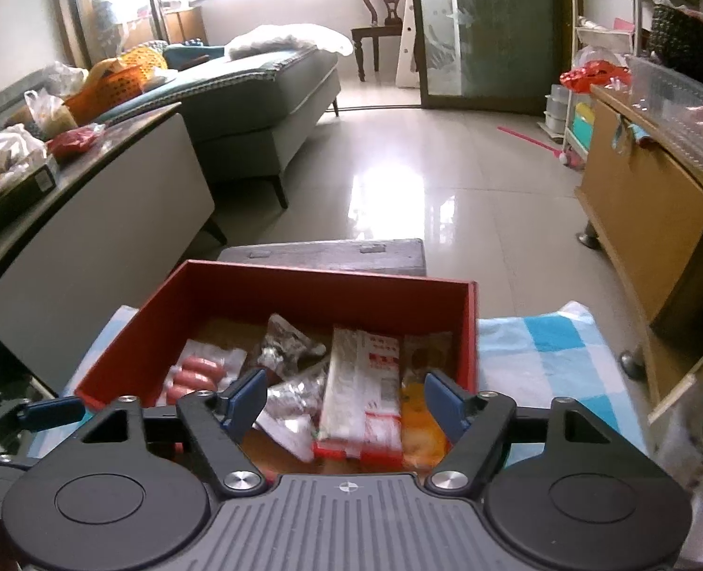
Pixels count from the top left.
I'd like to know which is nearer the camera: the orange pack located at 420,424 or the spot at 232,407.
the spot at 232,407
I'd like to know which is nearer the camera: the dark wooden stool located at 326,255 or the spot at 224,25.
the dark wooden stool located at 326,255
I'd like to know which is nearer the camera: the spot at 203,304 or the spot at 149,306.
the spot at 149,306
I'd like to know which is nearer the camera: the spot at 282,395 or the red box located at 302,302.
the spot at 282,395
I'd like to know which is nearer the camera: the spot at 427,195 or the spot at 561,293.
the spot at 561,293
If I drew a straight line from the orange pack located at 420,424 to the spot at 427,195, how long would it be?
82.5 cm
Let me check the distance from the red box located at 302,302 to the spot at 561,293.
58.7 cm
